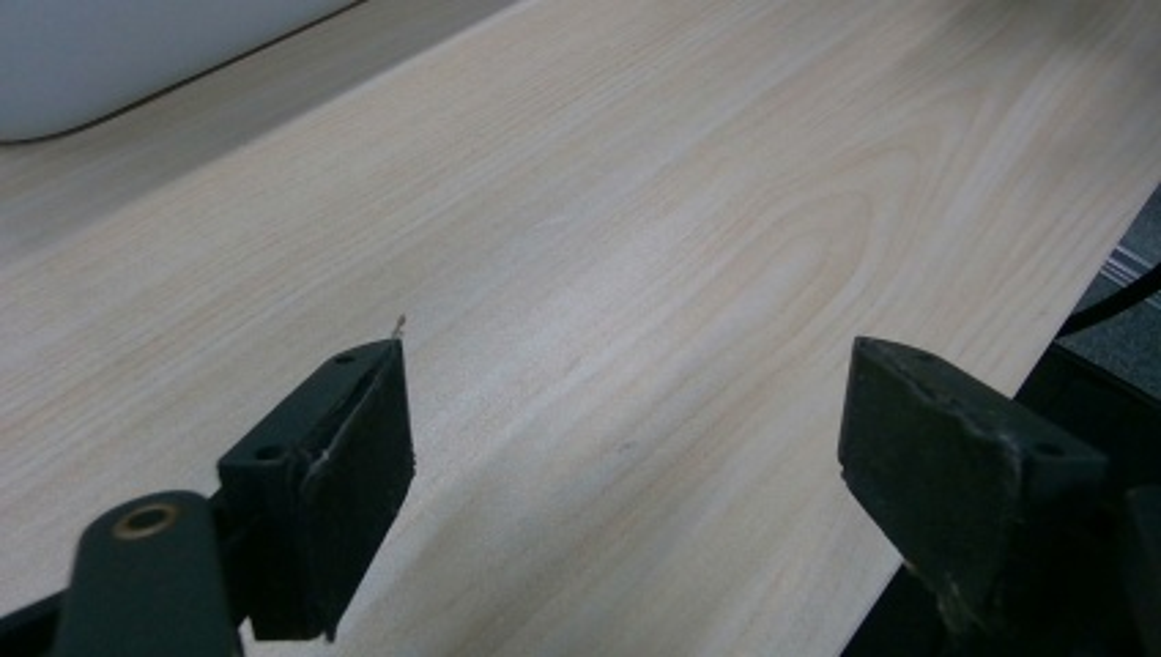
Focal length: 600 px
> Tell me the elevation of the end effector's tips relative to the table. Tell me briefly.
The tips are 2.8 centimeters up.
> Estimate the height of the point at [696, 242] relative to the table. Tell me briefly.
It's 0.0 centimeters up.
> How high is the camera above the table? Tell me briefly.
The camera is at 13.0 centimeters.
